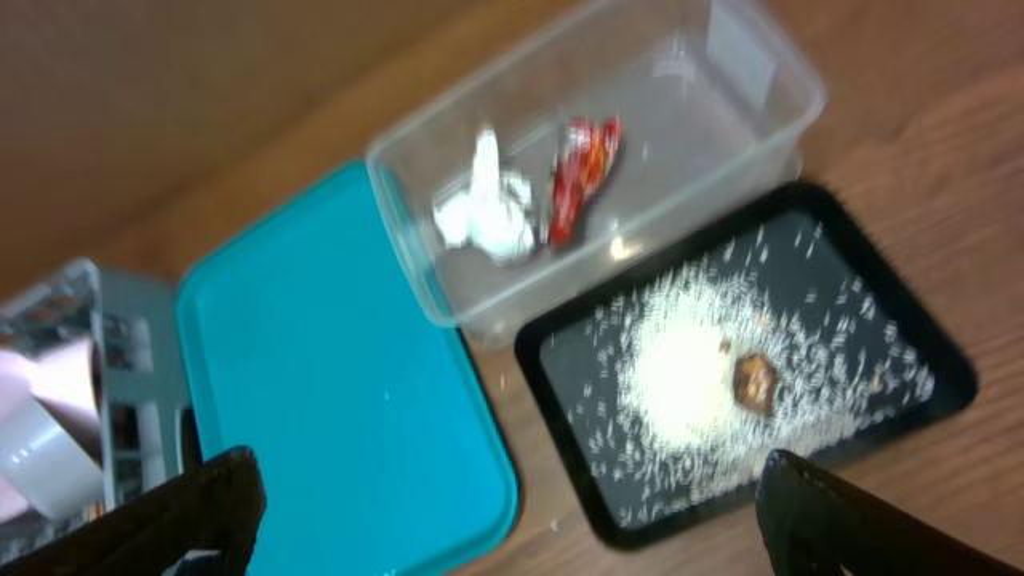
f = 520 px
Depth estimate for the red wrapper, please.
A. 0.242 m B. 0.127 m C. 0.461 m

C. 0.461 m

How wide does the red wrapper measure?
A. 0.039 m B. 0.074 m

A. 0.039 m

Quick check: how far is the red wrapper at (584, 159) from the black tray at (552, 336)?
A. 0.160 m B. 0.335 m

A. 0.160 m

